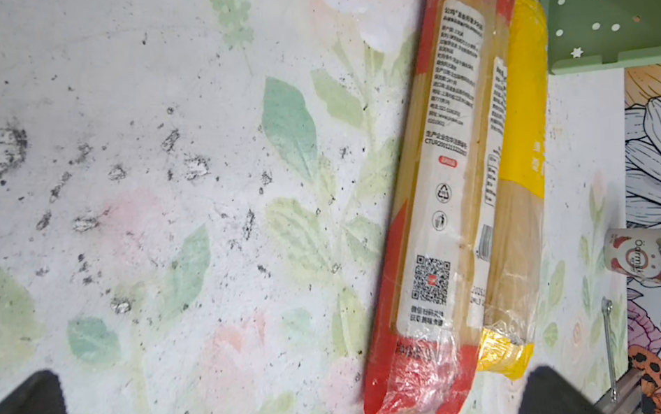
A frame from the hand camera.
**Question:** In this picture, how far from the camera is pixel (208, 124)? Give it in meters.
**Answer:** 0.196 meters

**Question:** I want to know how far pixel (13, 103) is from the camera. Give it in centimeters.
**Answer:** 14.3 centimeters

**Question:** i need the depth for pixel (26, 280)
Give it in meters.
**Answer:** 0.152 meters

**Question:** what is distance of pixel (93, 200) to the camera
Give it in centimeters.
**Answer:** 16.5 centimeters

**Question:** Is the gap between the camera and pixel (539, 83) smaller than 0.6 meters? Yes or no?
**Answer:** yes

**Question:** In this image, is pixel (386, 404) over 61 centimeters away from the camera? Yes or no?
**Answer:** no

